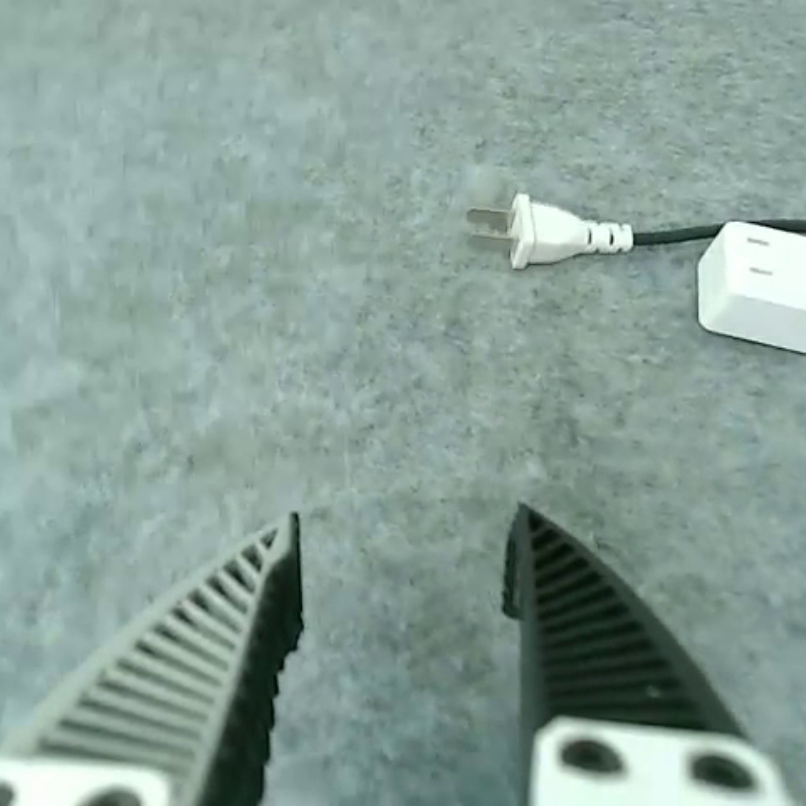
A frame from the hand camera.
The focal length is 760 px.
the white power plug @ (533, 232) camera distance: 234 millimeters
